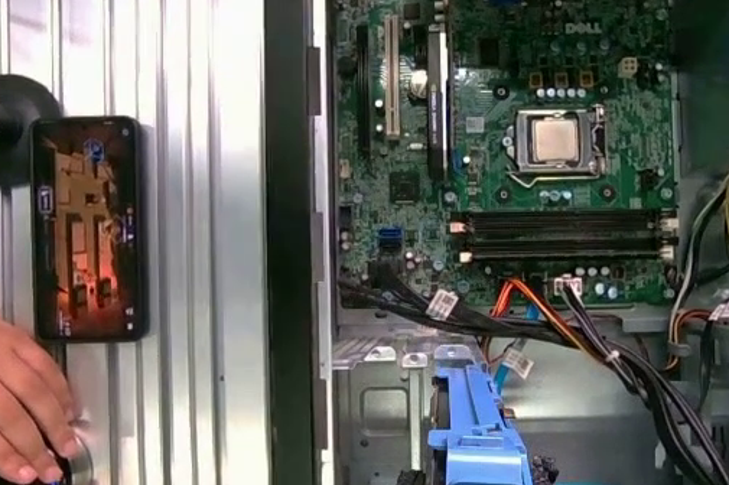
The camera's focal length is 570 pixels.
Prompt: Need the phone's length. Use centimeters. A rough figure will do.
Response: 16 centimeters.

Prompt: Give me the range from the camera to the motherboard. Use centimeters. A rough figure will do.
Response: 41 centimeters.

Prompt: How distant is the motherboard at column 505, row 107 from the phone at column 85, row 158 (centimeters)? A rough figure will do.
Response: 31 centimeters.

